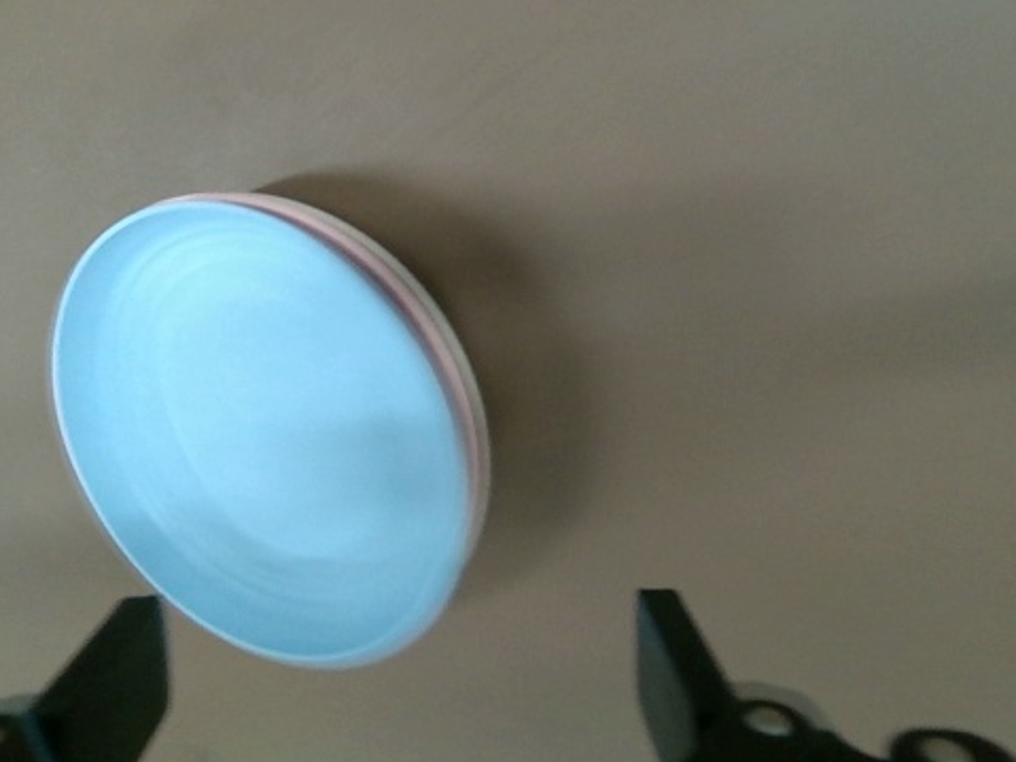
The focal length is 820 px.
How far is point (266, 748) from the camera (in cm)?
41.2
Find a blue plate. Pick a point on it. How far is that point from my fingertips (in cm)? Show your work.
Where the fingertips would meet: at (403, 610), depth ≈ 16.4 cm
Blue plate: at (270, 414), depth ≈ 33.0 cm
Forward = object depth - fingertip depth = 33.0 - 16.4 = 16.6 cm
Right of the fingertips ≈ -6.4 cm
Down from the fingertips ≈ -1.8 cm
Total distance = sqrt(forward^2 + right^2 + down^2) = sqrt(16.6^2 + (-6.4)^2 + (-1.8)^2) = 17.9 cm
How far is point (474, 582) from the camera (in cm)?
34.5
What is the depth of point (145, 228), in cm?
30.5
